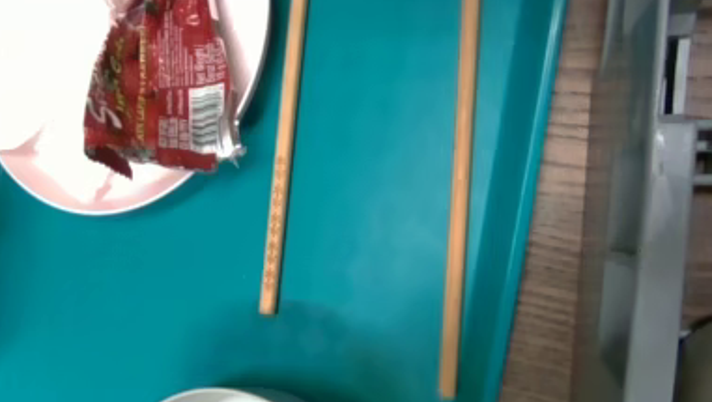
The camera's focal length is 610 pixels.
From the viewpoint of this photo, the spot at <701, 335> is 21.2 centimetres away.
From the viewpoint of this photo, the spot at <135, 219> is 30.2 centimetres away.
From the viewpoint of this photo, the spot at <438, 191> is 26.1 centimetres away.
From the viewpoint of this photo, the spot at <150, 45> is 27.0 centimetres away.
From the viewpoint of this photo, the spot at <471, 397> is 24.7 centimetres away.
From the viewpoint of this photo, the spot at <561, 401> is 24.7 centimetres away.
